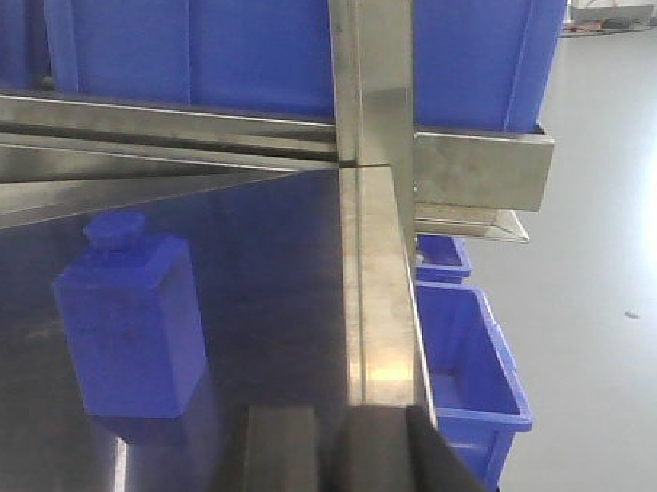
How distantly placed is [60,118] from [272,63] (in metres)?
0.189

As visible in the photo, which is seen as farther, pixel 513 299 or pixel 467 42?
pixel 513 299

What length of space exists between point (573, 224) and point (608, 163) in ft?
1.807

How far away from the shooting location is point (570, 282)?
189.1 centimetres

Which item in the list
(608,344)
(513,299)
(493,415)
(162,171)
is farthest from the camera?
(513,299)

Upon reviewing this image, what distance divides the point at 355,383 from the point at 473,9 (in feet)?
1.285

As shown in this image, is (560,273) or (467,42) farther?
(560,273)

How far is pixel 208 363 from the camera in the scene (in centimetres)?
34.0

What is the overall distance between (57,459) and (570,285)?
1.759 metres

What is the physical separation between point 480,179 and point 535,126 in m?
0.078

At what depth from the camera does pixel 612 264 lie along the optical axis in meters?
1.960

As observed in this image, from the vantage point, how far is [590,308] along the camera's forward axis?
1.772 m

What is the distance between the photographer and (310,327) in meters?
0.365

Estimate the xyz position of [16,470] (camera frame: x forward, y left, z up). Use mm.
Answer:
(283, 122, -89)

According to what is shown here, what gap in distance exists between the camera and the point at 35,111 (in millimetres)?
624

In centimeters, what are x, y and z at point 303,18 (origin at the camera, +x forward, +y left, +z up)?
(60.9, 2.1, 19.2)

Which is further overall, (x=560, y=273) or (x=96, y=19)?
(x=560, y=273)

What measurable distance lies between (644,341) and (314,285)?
143.9cm

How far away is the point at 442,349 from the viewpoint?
1.252 meters

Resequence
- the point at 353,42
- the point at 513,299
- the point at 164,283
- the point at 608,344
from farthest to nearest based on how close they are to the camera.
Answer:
1. the point at 513,299
2. the point at 608,344
3. the point at 353,42
4. the point at 164,283

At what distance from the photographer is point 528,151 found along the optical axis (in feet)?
2.066

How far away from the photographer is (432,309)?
123.3 cm

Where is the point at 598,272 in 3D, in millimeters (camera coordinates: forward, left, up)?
(1934, -723, -71)
